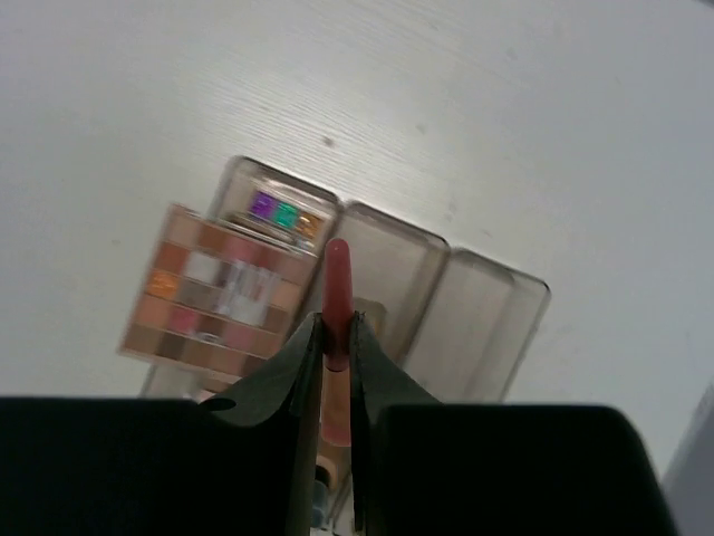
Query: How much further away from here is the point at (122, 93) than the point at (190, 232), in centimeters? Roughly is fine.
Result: 5
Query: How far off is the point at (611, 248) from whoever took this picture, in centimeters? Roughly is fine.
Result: 37
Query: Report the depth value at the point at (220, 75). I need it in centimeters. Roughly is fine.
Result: 34
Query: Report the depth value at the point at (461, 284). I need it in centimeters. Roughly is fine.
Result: 36
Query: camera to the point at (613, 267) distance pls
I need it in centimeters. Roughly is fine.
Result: 37
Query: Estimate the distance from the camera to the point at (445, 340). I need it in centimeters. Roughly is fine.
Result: 37
